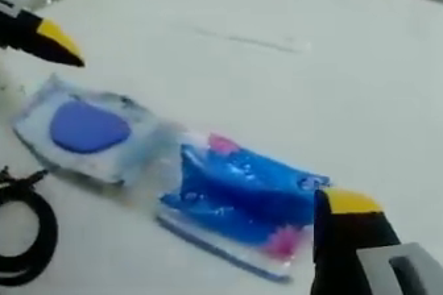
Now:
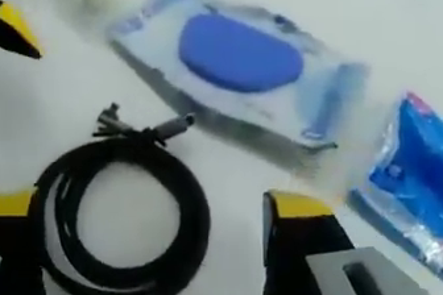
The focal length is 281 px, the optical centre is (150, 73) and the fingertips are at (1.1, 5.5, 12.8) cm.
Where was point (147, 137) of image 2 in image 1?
[23, 184]
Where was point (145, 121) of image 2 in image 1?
[22, 175]
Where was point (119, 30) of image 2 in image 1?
[15, 119]
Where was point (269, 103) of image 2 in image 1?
[98, 158]
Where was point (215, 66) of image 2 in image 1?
[69, 138]
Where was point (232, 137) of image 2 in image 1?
[74, 182]
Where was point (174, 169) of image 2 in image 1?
[38, 201]
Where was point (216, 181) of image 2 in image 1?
[63, 208]
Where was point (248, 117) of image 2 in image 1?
[80, 169]
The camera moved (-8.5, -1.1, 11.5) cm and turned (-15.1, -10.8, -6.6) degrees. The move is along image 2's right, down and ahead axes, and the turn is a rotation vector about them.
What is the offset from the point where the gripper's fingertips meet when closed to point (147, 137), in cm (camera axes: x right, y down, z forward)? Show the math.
In image 1: (23, 184)
Lens distortion: too large to triangulate
Depth by eye: about 16.8 cm
Right of the camera = (x - centre x) * depth / focal length = (147 - 150) * 16.8 / 281 = -0.2 cm
Down from the camera = (y - centre y) * depth / focal length = (137 - 73) * 16.8 / 281 = 3.8 cm
From the fingertips = (right, down, depth) - fingertips = (-0.2, 3.8, 16.8) - (1.1, 5.5, 12.8) = (-1.3, -1.7, 4.0) cm
Between the fingers? no
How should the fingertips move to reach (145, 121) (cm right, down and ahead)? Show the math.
In image 1: (22, 175)
Lens distortion: too large to triangulate
Depth by eye: about 19.4 cm
Right of the camera = (x - centre x) * depth / focal length = (145 - 150) * 19.4 / 281 = -0.3 cm
Down from the camera = (y - centre y) * depth / focal length = (121 - 73) * 19.4 / 281 = 3.3 cm
From the fingertips = (right, down, depth) - fingertips = (-0.3, 3.3, 19.4) - (1.1, 5.5, 12.8) = (-1.4, -2.2, 6.6) cm
Between the fingers? no
